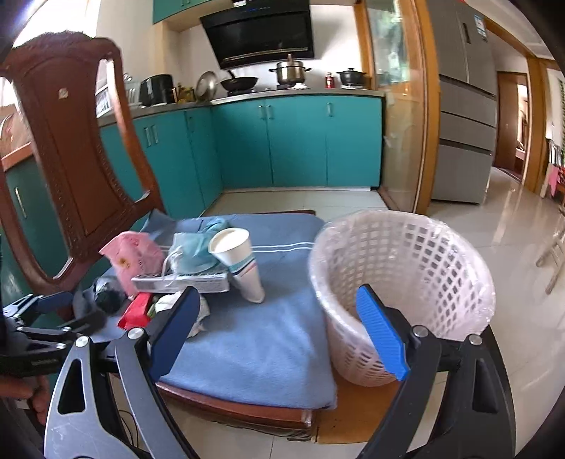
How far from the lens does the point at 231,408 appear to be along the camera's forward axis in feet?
0.526

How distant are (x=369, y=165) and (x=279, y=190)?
0.739 meters

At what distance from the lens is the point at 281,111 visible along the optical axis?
4.505ft

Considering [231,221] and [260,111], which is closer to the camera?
[231,221]

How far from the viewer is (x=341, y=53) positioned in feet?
4.653

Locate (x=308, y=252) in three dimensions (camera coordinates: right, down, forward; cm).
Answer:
(4.8, 3.9, 35.7)

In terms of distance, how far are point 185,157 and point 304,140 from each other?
82.7 cm

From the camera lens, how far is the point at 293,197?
1603mm

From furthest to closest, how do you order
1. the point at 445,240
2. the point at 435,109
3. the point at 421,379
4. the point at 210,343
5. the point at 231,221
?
1. the point at 435,109
2. the point at 231,221
3. the point at 445,240
4. the point at 210,343
5. the point at 421,379

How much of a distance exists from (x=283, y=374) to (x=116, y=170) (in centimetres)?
88.0

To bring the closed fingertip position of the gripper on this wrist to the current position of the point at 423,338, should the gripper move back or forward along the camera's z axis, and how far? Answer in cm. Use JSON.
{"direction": "back", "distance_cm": 6.7}

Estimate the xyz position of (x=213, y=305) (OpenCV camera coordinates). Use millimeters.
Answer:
(-94, 107, 283)

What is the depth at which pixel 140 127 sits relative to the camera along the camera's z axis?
757 mm

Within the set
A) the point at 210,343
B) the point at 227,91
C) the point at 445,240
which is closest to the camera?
the point at 210,343

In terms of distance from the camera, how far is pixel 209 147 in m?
1.461

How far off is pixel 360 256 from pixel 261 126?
4.476ft

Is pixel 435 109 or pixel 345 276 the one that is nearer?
pixel 345 276

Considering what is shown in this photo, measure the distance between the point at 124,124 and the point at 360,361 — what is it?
0.669m

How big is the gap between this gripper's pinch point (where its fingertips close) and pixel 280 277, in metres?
0.193

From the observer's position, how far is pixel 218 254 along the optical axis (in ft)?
0.840

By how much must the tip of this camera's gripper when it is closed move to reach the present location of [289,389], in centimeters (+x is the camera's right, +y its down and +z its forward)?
(0.9, 12.2, 4.4)

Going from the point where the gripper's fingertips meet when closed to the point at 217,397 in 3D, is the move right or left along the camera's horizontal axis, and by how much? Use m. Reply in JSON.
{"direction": "left", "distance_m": 0.066}

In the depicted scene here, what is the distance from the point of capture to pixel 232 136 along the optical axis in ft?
4.957

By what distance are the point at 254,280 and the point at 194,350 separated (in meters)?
0.120

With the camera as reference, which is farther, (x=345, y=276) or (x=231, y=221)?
(x=231, y=221)

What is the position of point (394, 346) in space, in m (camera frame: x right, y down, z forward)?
(0.045, 0.045, 0.067)

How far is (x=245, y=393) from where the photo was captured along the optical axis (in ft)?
0.560
